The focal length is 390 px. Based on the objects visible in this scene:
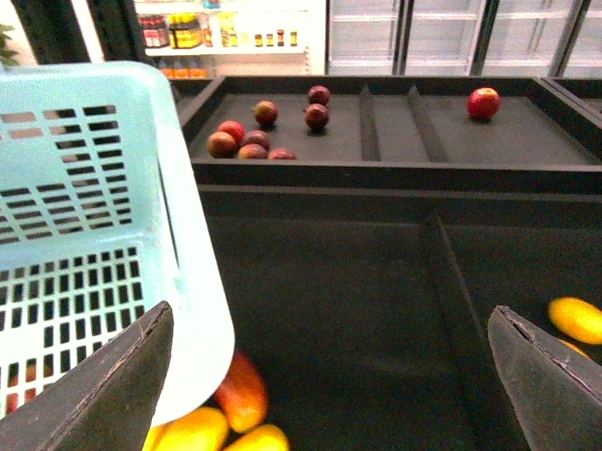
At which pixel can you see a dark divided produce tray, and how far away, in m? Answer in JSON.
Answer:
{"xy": [376, 276], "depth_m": 0.728}

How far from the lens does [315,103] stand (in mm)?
1085

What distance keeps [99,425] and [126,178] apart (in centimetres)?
34.8

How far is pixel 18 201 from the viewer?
1.186 feet

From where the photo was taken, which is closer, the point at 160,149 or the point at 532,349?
the point at 532,349

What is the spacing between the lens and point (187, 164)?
0.838ft

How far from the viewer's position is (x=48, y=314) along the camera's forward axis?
37.4 centimetres

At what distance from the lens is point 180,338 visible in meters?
0.34

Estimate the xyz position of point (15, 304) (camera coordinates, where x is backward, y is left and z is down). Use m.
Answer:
(-0.375, 0.283, 0.078)

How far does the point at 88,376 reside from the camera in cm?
7.1

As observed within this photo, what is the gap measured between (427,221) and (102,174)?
1.952ft

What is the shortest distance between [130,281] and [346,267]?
443mm

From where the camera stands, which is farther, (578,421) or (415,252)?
(415,252)

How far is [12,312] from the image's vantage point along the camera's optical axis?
372 millimetres

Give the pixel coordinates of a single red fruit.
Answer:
(484, 103)

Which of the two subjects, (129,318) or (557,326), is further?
(557,326)

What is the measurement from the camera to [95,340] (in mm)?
351

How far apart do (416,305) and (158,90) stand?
21.12 inches

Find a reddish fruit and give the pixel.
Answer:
[242, 390]

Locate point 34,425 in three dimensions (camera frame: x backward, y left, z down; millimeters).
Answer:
(-60, 43, 32)
